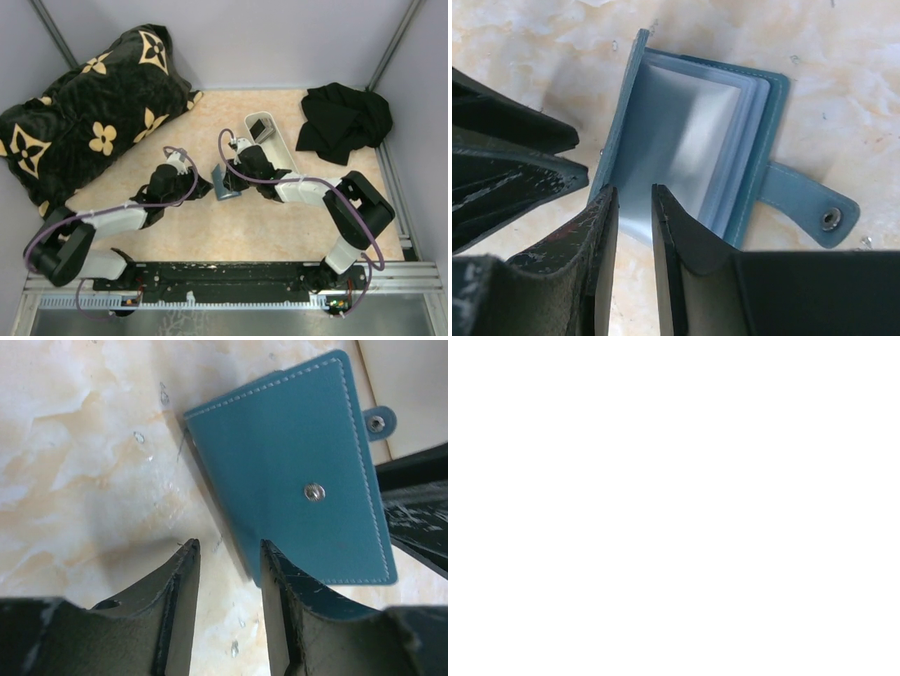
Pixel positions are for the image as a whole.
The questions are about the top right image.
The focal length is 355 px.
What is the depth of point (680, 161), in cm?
18.8
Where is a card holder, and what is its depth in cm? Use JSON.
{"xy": [691, 140], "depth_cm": 18.5}
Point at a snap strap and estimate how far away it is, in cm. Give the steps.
Position in the image: (814, 208)
Edges: (797, 224), (818, 183)
Span in pixels = √((818 - 797)² + (224 - 183)²) = 46 px
Actual span ≈ 2.2 cm
Depth = focal length · actual span / span in pixels = 355 · 2.2 / 46 = 17.0 cm
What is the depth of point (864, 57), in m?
0.160
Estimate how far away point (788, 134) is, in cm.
17.4
